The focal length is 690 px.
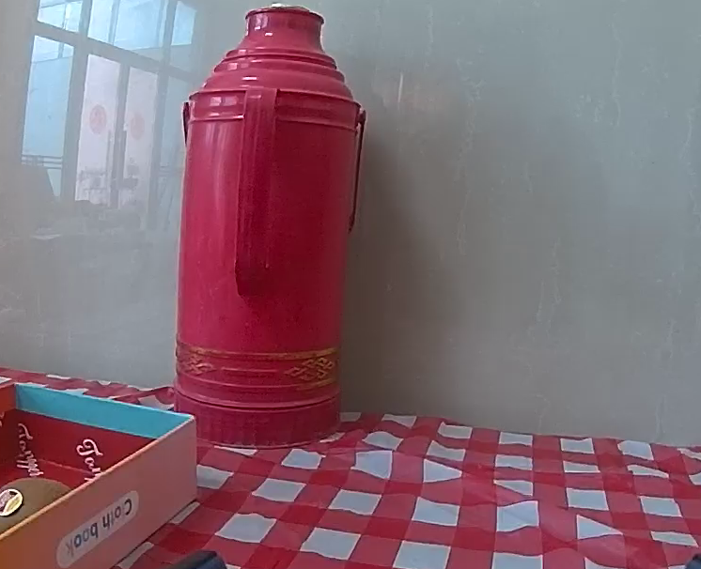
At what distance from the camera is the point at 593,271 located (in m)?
0.629

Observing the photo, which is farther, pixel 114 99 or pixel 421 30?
pixel 114 99

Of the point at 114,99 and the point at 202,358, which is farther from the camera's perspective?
the point at 114,99

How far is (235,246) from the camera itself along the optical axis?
0.539 m

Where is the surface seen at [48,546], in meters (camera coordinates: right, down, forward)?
(-0.147, 0.117, 0.294)

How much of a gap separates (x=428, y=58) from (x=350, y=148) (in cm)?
14.5

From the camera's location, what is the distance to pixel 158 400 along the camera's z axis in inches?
25.68

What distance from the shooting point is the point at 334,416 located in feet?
1.994

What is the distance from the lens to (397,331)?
0.678 metres

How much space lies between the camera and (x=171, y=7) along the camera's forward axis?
71.4 cm

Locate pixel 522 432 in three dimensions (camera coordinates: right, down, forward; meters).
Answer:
(0.166, 0.142, 0.654)

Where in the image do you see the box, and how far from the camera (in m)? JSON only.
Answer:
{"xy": [100, 499], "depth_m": 0.338}

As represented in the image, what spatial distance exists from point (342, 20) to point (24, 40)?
40.6 centimetres

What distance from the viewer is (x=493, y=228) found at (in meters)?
0.649

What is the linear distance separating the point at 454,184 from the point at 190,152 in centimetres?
24.6

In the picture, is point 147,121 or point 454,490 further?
point 147,121

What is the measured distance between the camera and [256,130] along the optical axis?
0.492m

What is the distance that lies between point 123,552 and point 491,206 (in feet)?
1.468
